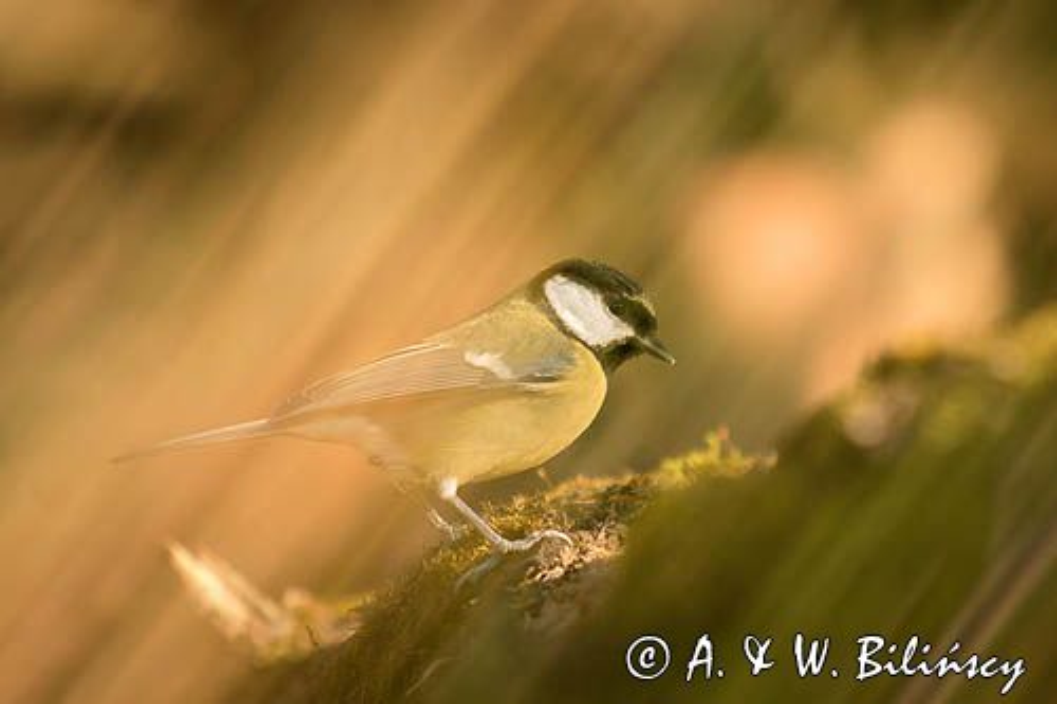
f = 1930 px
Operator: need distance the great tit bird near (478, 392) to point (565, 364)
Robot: Taking depth into account, the great tit bird near (478, 392) and point (565, 364) are 2.2 cm apart.
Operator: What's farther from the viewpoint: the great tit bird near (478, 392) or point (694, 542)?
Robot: Measured from the camera, the farther of the great tit bird near (478, 392) and point (694, 542) is the great tit bird near (478, 392).
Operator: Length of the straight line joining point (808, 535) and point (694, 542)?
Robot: Point (694, 542) lies at a distance from point (808, 535) of about 2.4 cm.
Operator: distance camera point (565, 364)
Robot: The distance from the camera to point (565, 364) comes out to 46.7 cm.
